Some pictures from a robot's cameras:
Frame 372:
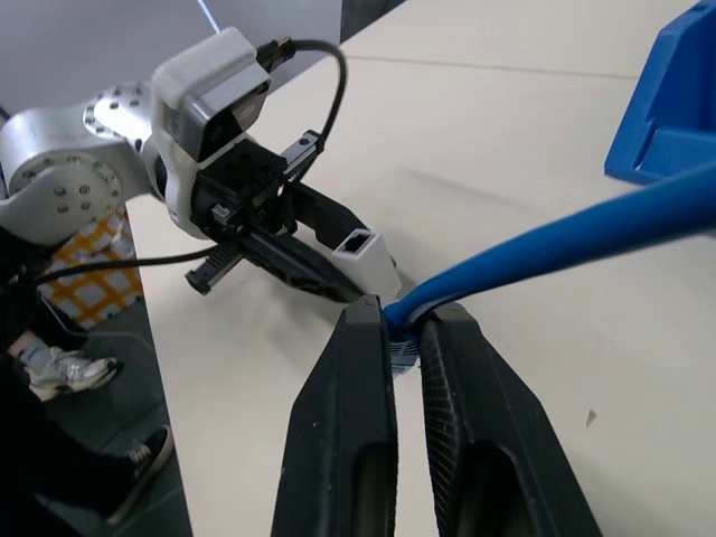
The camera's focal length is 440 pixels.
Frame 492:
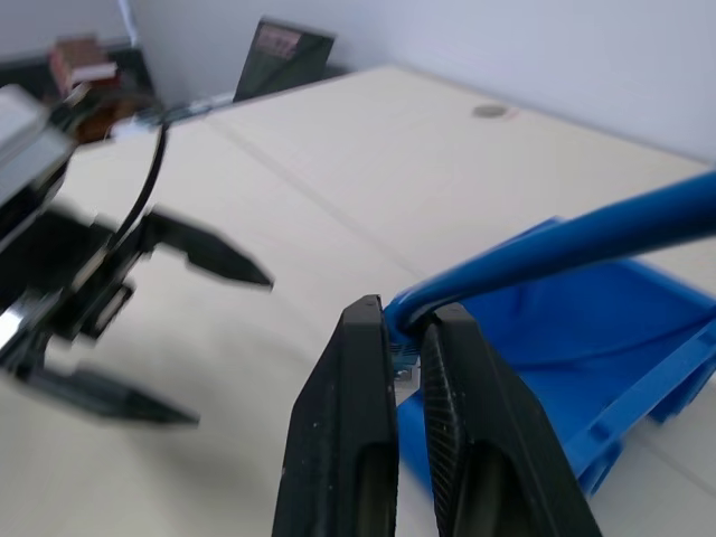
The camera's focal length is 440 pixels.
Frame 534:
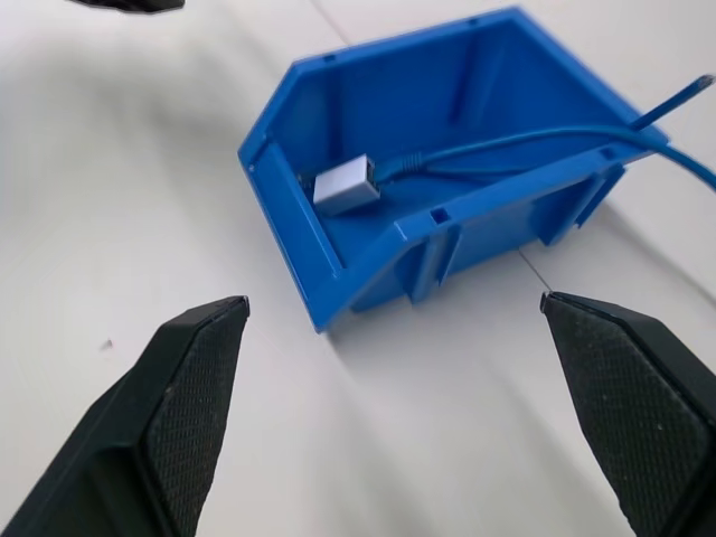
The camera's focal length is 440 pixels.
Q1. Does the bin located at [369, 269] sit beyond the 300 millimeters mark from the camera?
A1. no

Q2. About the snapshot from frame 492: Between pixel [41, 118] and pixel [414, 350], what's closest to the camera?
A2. pixel [414, 350]

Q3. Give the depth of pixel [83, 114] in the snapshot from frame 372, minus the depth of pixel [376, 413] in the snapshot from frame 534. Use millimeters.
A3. 41 millimeters

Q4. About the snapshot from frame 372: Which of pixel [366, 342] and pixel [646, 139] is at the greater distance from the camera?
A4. pixel [646, 139]

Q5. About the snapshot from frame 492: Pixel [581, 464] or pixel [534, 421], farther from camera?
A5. pixel [581, 464]

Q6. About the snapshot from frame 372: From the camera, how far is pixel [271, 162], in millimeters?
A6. 223 millimeters

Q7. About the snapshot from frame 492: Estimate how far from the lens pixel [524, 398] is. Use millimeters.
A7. 66 millimeters

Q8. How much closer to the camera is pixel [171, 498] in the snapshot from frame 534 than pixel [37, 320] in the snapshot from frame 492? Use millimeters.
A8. 104 millimeters

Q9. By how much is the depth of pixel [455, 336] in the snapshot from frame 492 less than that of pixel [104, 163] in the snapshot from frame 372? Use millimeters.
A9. 165 millimeters

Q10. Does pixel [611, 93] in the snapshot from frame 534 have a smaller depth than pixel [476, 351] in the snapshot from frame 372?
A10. no

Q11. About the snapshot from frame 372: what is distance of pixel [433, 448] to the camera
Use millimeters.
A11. 71 millimeters

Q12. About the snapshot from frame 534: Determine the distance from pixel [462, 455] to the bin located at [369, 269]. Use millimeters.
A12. 98 millimeters

